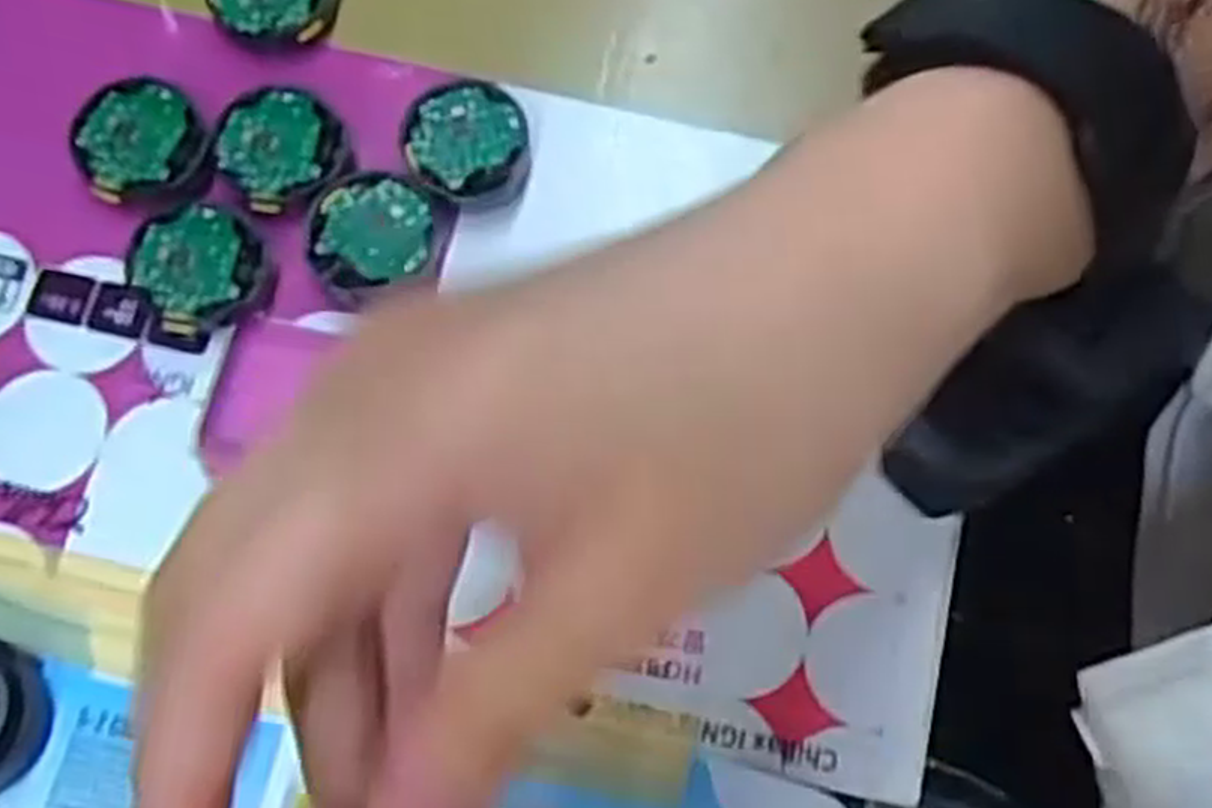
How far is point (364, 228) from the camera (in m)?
0.273
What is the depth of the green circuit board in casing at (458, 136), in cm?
28.7
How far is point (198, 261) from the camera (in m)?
0.270
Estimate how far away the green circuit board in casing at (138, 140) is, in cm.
28.4
